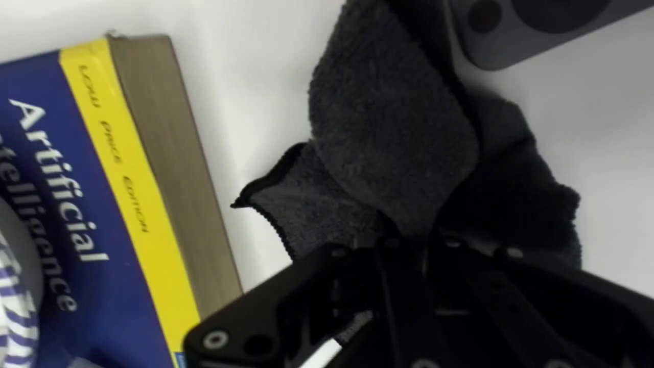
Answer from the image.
Which is the far one, the remote control seen at (511, 48) or the grey towel seen at (393, 117)? Answer in JSON. -> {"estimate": "remote control"}
Could you estimate how far pixel (279, 37) is from the camera? Give it in mm. Answer in JSON. -> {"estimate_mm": 177}
Need depth of the thick textbook seen at (128, 189) from the camera. Give it in mm. Answer in JSON. -> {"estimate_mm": 169}
The thick textbook seen at (128, 189) and the grey towel seen at (393, 117): distance? Give it in mm. Answer in JSON. -> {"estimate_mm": 121}
For this image, is the camera closer to pixel (624, 59) or not, when compared with pixel (237, 198)? Answer in JSON. -> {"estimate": true}
distance camera pixel (446, 104)
Give it in mm. Answer in JSON. -> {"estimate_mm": 132}
Pixel (330, 141) vs pixel (129, 19), which is nearer the lens? Answer in JSON. -> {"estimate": "pixel (330, 141)"}
If I'm looking through this camera, how far away is pixel (394, 36)? Give it in mm. Answer in JSON. -> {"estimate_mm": 127}
